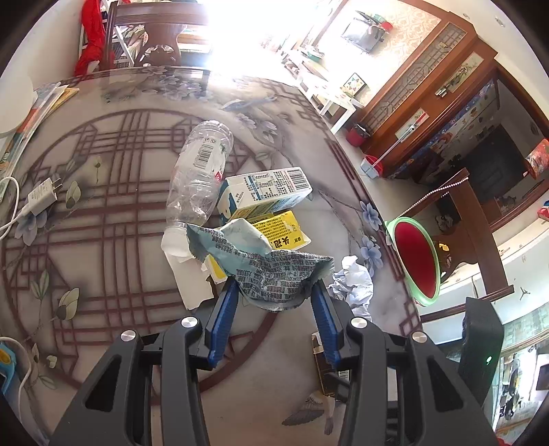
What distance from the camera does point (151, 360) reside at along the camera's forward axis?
0.062 metres

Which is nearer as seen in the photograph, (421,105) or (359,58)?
(421,105)

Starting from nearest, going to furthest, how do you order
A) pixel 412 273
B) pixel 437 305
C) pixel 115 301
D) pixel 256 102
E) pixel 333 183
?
pixel 115 301 < pixel 333 183 < pixel 256 102 < pixel 412 273 < pixel 437 305

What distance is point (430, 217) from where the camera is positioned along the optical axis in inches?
97.35

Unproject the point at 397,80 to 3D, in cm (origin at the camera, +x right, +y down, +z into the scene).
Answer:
(140.0, -171.9, 164.3)

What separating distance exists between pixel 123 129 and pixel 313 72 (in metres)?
3.100

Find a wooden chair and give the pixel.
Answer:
[154,34]

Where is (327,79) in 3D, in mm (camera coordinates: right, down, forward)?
(711, -2041, 2238)

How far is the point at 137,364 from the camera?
0.052 m

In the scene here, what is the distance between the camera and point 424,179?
2742 millimetres

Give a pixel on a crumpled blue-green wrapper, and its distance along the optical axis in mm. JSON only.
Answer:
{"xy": [271, 271], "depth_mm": 115}

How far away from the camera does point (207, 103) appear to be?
34.9 cm

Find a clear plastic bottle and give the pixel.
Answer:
[199, 178]

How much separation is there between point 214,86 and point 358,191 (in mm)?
400

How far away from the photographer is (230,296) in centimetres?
10.1

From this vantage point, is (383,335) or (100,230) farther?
(100,230)

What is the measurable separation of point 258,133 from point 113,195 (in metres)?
0.268

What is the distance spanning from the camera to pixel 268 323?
21.4 cm

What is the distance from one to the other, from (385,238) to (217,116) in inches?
15.68

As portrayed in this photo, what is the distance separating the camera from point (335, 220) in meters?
0.335

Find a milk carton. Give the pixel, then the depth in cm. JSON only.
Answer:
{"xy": [264, 192], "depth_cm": 22.7}

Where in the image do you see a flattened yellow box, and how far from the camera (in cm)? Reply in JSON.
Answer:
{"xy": [278, 237], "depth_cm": 21.4}
